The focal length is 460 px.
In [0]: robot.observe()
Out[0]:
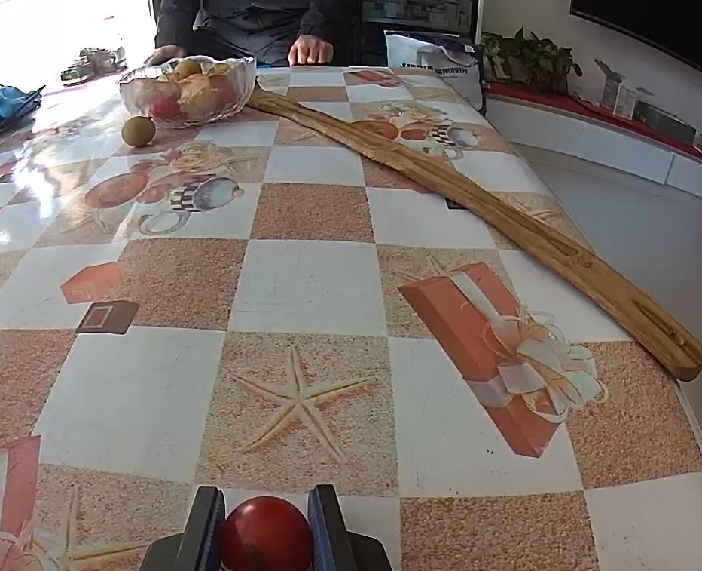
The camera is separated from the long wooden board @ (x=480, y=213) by 0.250 m.
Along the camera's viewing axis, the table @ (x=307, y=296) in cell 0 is 0.193 m out.
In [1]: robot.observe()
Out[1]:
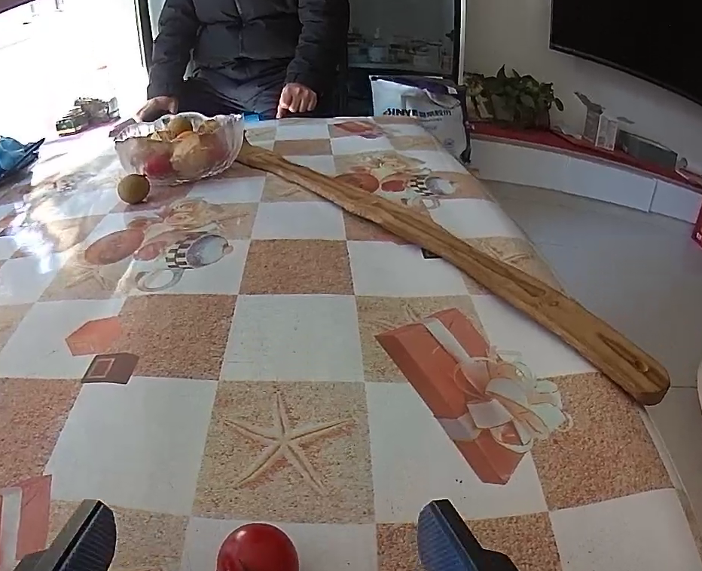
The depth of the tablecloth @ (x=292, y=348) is 0.208 m.
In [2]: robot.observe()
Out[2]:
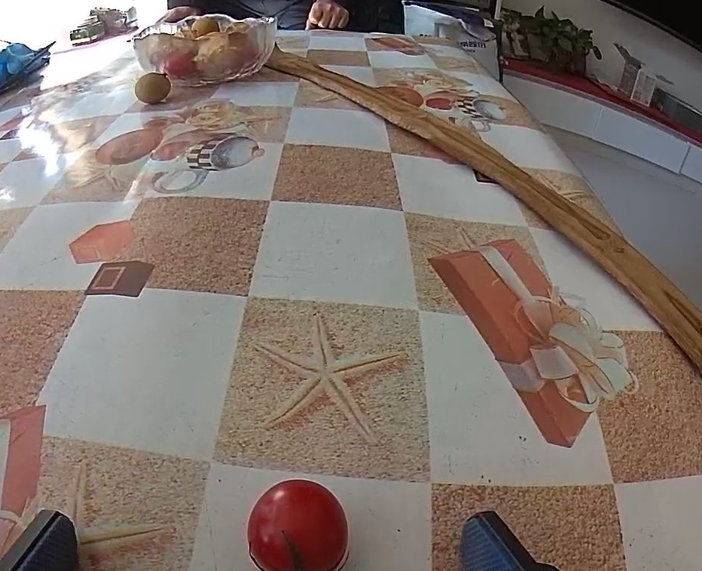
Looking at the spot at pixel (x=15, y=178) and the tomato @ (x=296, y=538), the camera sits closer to the tomato @ (x=296, y=538).
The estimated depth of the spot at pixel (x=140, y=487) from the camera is 0.107 m.
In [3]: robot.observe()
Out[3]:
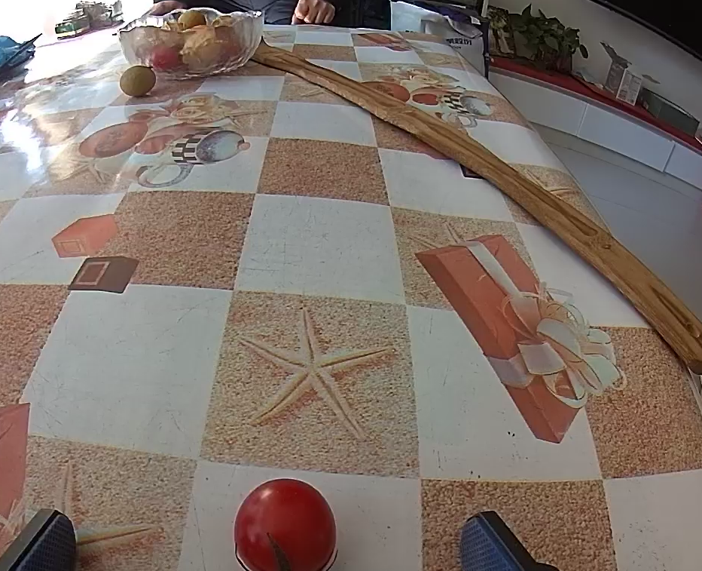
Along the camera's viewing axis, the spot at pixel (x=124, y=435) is 0.114 m out.
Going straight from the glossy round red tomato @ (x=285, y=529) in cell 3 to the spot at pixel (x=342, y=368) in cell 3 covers 0.062 m.
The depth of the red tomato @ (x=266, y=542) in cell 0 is 0.093 m.
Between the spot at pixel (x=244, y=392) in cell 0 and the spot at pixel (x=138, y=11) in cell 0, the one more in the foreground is the spot at pixel (x=244, y=392) in cell 0.
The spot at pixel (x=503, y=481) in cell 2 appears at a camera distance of 0.122 m.
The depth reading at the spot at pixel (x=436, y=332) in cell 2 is 0.161 m.
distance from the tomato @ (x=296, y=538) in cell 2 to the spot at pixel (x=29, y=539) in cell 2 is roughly 0.060 m
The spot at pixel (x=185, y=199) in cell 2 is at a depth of 0.211 m.
